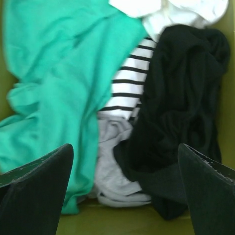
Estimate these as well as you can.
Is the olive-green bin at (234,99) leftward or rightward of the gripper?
right
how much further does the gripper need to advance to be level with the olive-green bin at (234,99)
2.1 in
